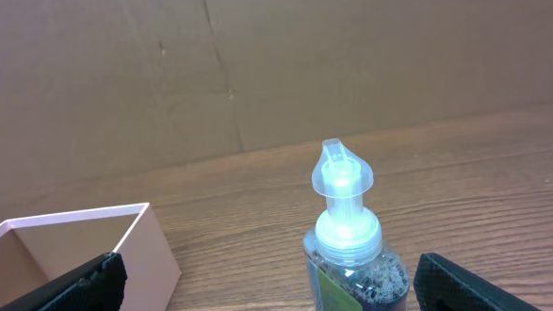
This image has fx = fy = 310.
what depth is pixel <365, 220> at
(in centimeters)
About 19.3cm.
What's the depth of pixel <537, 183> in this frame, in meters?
Roughly 0.388m.
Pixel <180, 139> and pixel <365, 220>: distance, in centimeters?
~51.0cm
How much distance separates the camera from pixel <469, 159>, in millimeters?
I'd say 464mm.
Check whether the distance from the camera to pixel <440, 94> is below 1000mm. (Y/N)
Y
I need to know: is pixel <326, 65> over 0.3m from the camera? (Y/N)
Y
